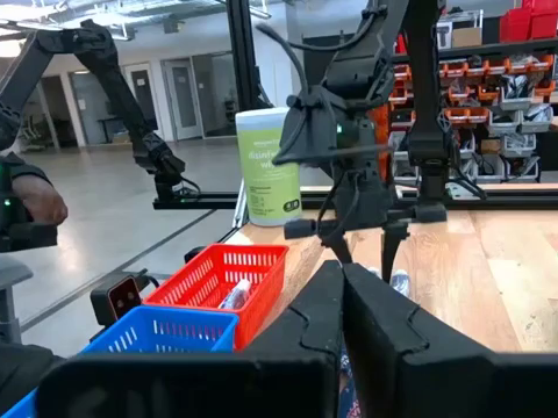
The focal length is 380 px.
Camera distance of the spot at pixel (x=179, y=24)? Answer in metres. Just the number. 4.7
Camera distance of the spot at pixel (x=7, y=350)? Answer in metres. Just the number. 0.7
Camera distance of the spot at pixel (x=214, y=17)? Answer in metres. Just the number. 4.7
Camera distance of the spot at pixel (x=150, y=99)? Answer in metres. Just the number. 5.0
